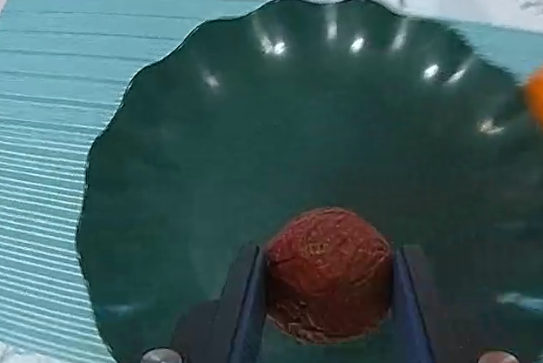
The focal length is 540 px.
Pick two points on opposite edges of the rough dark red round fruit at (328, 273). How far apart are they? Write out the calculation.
Actual size ≈ 3.2 cm
Edges: (328, 207), (330, 343)
Size in the image = sqrt((330 - 328)^2 + (343 - 207)^2) = 136 px
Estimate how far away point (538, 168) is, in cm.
26.0
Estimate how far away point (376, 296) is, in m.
0.12
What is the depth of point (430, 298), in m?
0.10
